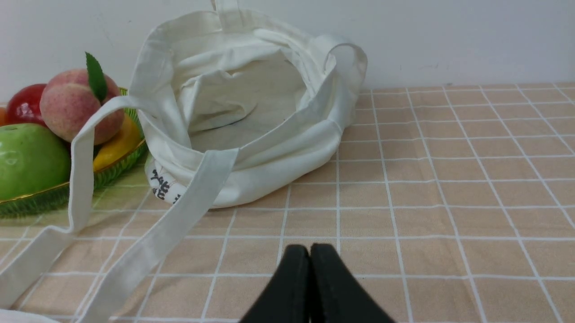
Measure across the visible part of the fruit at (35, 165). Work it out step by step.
True size ≈ 7.0 cm
Edge pixels: (35, 124), (35, 192)
Size in pixels = 192 − 124 = 68 px
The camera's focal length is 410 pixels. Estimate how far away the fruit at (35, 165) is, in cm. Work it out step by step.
Distance from the camera = focal length × true size ÷ size in pixels = 410 × 7.0 ÷ 68 = 42.2 cm
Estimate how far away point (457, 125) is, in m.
0.50
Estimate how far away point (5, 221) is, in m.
0.41
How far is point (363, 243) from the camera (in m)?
0.35
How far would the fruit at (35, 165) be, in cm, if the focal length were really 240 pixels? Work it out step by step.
Distance from the camera = focal length × true size ÷ size in pixels = 240 × 7.0 ÷ 68 = 24.7 cm
